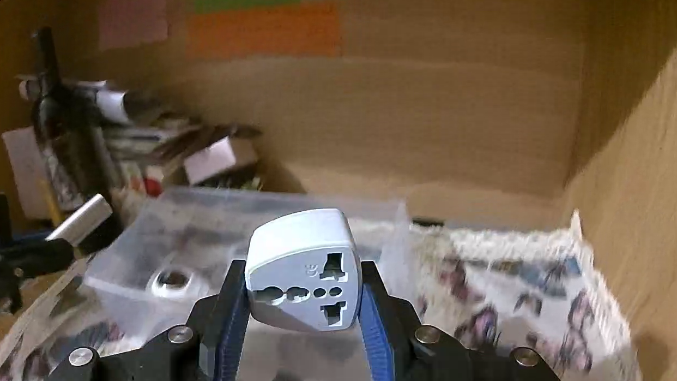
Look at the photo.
1. Scanning the photo from its right edge to its left, does the centre come after or before the dark bottle at pixel (59, 117)?
A) after
B) before
B
2. If the white plug adapter slid into the dark bottle at pixel (59, 117), which way would the dark bottle at pixel (59, 117) get knocked from the camera's view, right or left?
A) left
B) right
A
